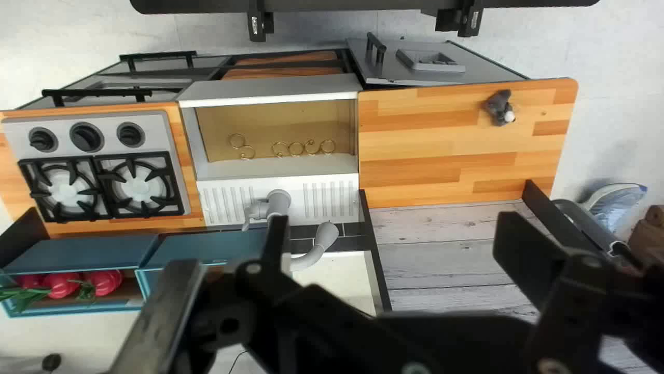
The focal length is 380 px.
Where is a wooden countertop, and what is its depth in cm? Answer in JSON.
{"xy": [414, 134], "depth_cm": 76.8}
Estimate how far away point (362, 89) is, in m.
0.741
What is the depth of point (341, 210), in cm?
81.8
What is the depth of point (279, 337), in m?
0.101
